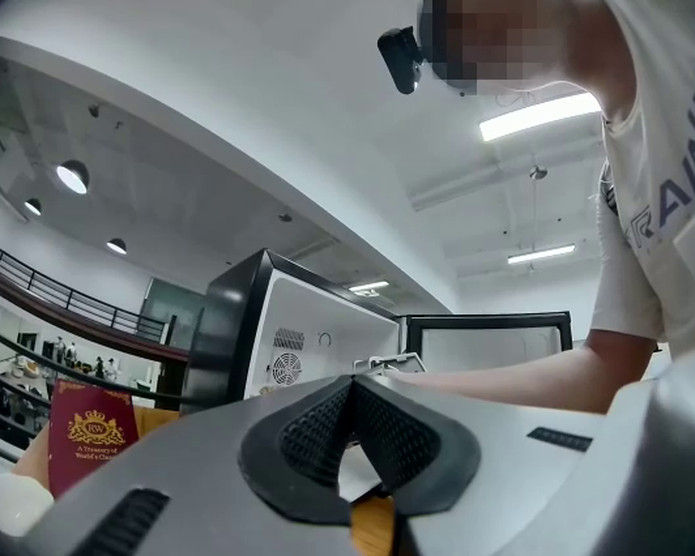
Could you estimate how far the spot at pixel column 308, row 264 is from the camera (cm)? Somewhere near 440.1 cm.
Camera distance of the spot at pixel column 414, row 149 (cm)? The spot at pixel column 414, row 149 sits about 223.3 cm away.
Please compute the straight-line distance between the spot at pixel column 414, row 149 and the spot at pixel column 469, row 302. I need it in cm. 349.2 cm or so.
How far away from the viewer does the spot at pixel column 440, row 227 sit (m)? Looks like 3.229 m.
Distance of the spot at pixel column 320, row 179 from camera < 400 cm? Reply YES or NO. YES
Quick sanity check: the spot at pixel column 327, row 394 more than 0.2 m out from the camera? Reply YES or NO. NO
